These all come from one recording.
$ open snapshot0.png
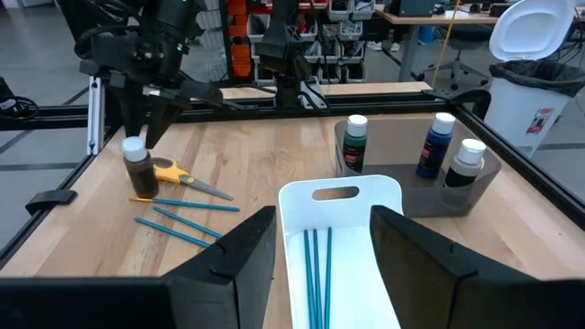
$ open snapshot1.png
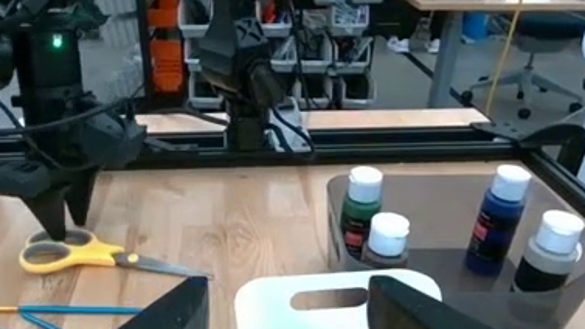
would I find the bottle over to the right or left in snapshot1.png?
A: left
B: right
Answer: B: right
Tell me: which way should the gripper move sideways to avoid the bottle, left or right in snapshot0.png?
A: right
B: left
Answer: A: right
